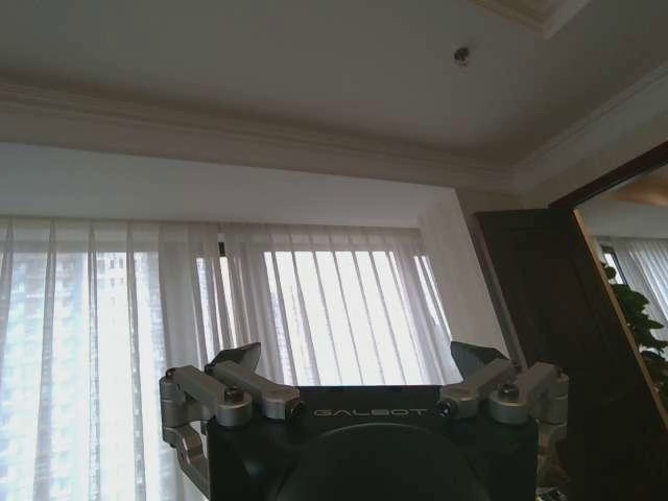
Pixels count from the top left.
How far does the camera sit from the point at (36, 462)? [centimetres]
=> Approximately 187.2 centimetres.
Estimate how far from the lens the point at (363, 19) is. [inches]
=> The depth is 63.3 inches.
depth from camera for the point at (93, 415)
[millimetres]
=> Close to 2042 millimetres.
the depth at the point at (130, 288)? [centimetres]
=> 235.1 centimetres from the camera.
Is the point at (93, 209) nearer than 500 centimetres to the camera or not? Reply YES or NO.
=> YES.
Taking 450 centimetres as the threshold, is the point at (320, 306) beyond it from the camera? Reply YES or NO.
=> NO.
